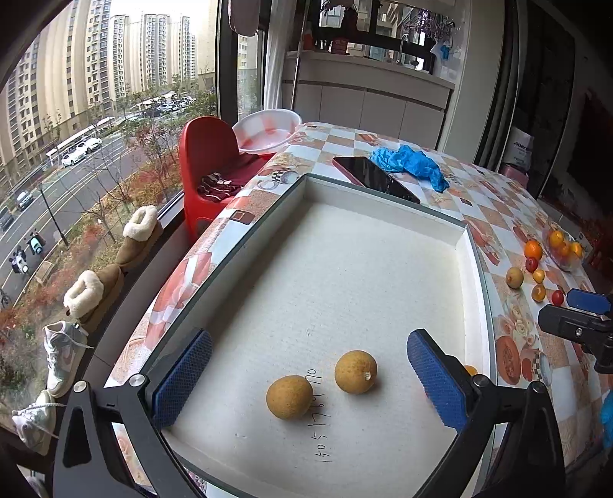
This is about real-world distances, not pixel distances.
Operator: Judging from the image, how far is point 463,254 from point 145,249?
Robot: 86.5 centimeters
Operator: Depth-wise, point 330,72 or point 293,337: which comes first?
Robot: Point 293,337
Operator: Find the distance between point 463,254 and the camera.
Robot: 22.5 centimeters
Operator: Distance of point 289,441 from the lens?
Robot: 10.9 centimeters
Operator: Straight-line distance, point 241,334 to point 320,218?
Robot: 15.8 centimeters
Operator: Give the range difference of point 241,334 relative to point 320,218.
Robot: -10.7 centimeters
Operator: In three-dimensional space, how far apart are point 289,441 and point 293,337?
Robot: 7.3 centimeters
